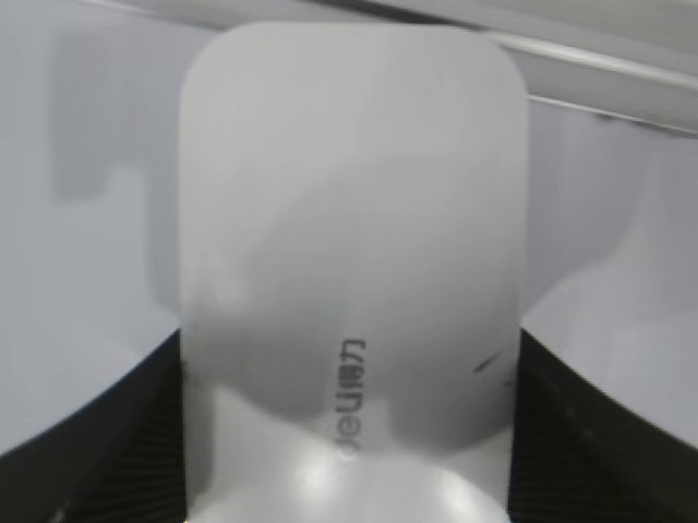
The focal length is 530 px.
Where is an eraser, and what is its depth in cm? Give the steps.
Location: (349, 251)
Endpoints: (180, 272), (524, 272)
Apparent size = 524 - 180 = 344 px
Real size ≈ 6.3 cm
Distance from the camera = focal length · real size / apparent size = 530 · 6.3 / 344 = 9.7 cm
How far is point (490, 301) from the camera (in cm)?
9.8
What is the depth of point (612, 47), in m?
0.123
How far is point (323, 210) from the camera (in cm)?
9.5
